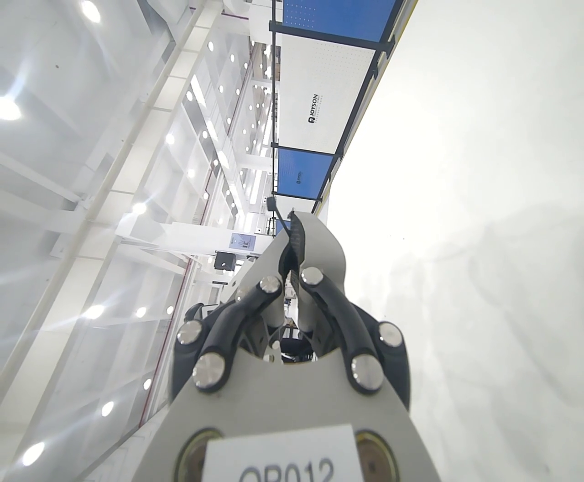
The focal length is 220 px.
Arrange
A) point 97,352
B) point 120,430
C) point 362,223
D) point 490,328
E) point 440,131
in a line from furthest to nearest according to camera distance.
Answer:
point 120,430 > point 97,352 > point 362,223 > point 440,131 > point 490,328

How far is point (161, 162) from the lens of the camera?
5523 mm

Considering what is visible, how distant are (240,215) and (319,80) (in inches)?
222.69

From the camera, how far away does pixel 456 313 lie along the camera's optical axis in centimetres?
14.6

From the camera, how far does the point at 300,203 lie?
4118mm

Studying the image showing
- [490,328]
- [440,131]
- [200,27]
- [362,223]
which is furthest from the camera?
[200,27]

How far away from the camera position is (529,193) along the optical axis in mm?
114

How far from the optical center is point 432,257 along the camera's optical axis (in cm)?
17.8

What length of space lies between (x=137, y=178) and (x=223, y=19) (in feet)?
18.24

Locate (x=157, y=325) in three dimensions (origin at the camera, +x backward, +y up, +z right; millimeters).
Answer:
(-5998, -2875, -4137)

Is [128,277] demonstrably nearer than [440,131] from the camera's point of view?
No

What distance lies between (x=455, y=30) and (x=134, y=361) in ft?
25.50

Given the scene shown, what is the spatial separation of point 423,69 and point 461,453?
343mm

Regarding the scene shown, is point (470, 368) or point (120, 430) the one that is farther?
point (120, 430)

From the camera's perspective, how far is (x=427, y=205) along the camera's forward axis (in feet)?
0.64

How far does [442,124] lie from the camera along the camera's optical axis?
0.19 metres

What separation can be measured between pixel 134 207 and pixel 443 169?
6151 millimetres

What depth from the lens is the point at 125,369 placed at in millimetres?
5106

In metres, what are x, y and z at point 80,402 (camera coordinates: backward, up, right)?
(-4.100, -3.590, -4.474)

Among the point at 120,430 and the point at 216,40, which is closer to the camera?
the point at 120,430

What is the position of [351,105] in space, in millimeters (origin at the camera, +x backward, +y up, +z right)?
(-2309, 1381, 616)

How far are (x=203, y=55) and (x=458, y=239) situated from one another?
7.98 metres

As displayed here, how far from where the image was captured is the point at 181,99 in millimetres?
5418
